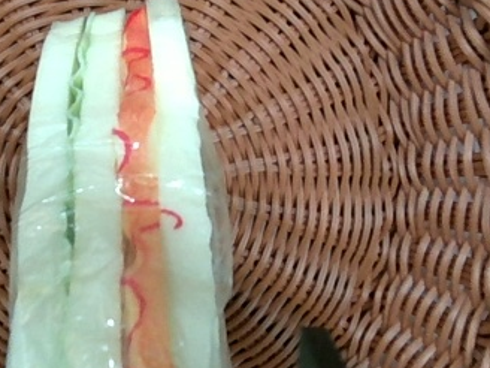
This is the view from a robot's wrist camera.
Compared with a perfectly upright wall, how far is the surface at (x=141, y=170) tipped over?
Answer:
51 degrees
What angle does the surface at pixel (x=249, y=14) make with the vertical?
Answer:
84 degrees
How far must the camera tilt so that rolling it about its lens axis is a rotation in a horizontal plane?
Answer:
12 degrees
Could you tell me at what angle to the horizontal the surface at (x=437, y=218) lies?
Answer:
63 degrees
